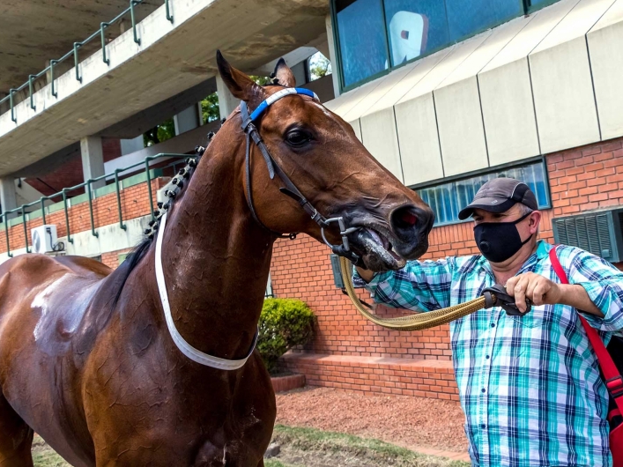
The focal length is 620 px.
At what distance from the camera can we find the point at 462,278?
2.85 meters

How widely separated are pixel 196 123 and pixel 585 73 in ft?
57.1

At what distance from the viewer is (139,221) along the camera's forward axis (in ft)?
43.7

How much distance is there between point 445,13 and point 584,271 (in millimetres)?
7134

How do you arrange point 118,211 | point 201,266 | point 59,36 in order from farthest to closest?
point 59,36, point 118,211, point 201,266

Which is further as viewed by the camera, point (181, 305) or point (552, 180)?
point (552, 180)

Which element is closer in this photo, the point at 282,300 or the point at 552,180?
the point at 552,180

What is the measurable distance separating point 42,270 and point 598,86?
17.3 ft

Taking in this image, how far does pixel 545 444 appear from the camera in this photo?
7.70 feet

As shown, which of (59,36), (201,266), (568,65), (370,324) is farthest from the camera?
(59,36)

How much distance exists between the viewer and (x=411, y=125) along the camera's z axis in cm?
803

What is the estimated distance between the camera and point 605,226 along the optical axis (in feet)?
19.6

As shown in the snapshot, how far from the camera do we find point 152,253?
2776mm

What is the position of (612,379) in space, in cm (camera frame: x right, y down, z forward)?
(113, 55, 228)

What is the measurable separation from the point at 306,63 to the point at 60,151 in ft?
32.1

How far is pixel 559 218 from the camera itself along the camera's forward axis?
21.2ft

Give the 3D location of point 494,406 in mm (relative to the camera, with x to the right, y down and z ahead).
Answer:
(738, 697, 2473)

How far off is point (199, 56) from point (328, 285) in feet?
22.2

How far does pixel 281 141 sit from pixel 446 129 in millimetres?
5598

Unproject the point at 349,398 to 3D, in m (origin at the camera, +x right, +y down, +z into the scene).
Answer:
(0.52, 2.26, 8.45)

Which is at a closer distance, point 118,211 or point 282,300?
point 282,300

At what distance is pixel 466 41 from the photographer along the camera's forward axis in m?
8.32

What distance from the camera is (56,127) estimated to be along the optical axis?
18617 millimetres
